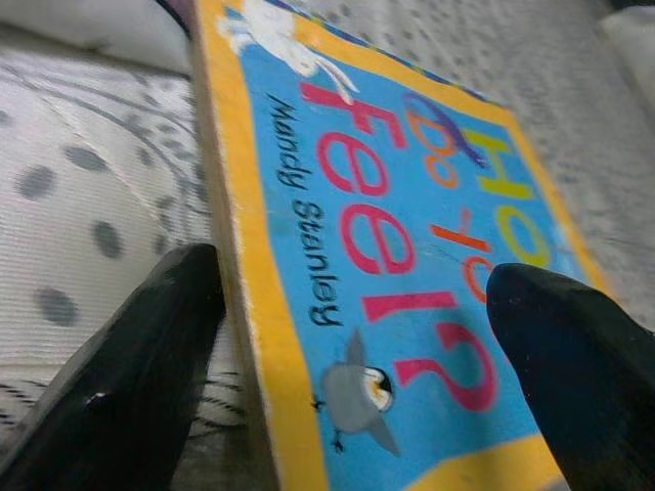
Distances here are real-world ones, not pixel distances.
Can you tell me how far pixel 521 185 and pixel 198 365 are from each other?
0.166m

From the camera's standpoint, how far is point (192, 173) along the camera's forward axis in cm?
10.5

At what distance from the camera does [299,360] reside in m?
0.084

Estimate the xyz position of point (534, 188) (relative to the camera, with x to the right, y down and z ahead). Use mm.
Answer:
(98, -27, 200)

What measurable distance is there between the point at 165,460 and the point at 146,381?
0.018m

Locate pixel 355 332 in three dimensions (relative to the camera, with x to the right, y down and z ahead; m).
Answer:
(0.006, 0.020, 0.096)

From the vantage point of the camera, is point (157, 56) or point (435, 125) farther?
point (435, 125)

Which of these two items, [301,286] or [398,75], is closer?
[301,286]

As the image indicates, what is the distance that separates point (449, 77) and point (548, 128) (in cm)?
10.7

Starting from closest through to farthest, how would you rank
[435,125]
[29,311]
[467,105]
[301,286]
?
1. [29,311]
2. [301,286]
3. [435,125]
4. [467,105]

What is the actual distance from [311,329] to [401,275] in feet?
0.118

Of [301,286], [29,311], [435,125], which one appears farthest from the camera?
[435,125]

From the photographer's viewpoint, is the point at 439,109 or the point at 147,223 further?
the point at 439,109

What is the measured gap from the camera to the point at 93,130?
3.76 inches

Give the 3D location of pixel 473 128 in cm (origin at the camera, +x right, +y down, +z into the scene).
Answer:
(6.6, -5.3, 19.2)

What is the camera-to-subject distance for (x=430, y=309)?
0.378ft

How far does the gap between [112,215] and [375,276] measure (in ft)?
0.206

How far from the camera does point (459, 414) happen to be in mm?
103

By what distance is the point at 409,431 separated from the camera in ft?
0.303

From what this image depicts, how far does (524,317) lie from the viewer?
0.288 feet

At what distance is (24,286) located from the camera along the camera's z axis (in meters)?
0.073

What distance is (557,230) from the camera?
192 millimetres

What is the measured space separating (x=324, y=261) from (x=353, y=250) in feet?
0.036
